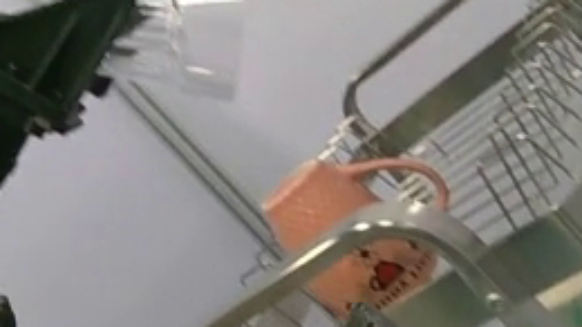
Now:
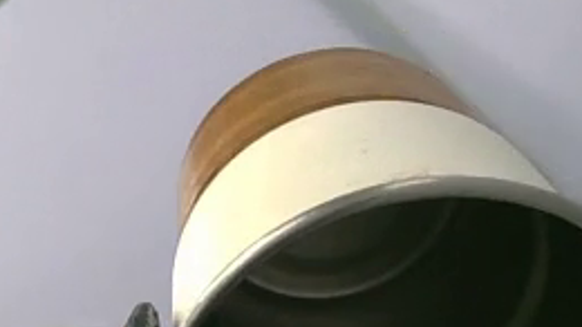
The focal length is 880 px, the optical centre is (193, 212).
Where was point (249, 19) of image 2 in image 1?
out of view
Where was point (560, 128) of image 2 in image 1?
[266, 158]
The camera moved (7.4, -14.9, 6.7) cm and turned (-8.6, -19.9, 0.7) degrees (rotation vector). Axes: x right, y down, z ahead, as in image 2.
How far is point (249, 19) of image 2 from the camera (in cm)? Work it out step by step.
In image 1: out of view, so can't triangulate
Depth ≈ 105.2 cm
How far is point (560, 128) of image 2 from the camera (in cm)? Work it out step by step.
In image 1: (266, 158)
Lens distortion: small
Without the rotation = (266, 158) rotated by (8.6, 19.9, -0.7) degrees = (601, 7)
Parallax in y = 7 − 128 = -121 px
Pixels from centre = 7 − 212 = -205 px
Depth = (focal length × move down − pixels from centre × move ahead) ÷ parallax = (880 × (-14.9) − (-205) × 6.7) ÷ (-121) = (-13112 − (-1373.5)) ÷ (-121) = -11738.5 ÷ (-121) = 97.0 cm
